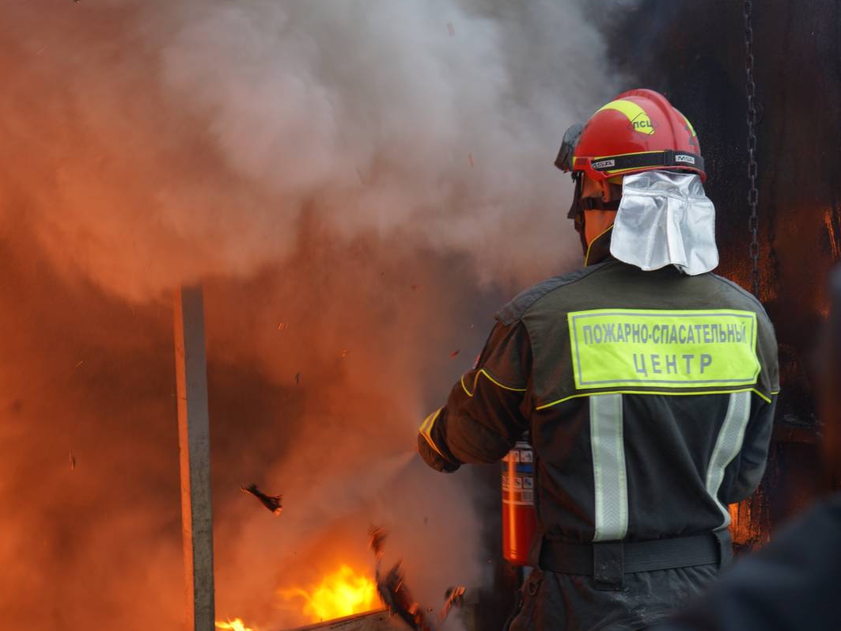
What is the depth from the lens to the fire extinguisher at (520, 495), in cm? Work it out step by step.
Edges: (518, 441), (518, 566)
Actual size across the view: about 36.7 cm
Size in pixels = 566 - 441 = 125 px
Focal length: about 800 px
Distance from the camera = focal length * actual size / size in pixels = 800 * 36.7 / 125 = 234.9 cm
